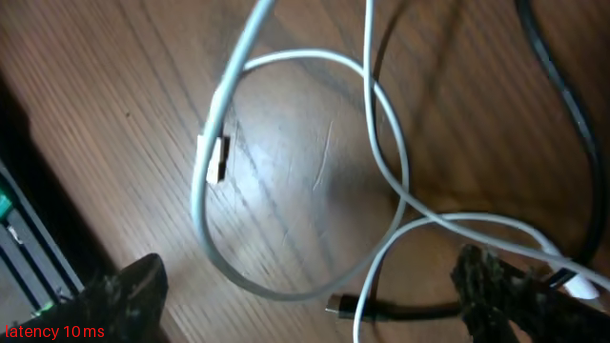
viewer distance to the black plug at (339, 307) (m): 0.17
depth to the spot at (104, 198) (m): 0.20
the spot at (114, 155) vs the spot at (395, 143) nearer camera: spot at (395, 143)
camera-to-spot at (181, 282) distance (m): 0.20
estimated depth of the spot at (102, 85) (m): 0.19
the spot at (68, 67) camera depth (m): 0.20
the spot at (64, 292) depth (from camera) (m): 0.20
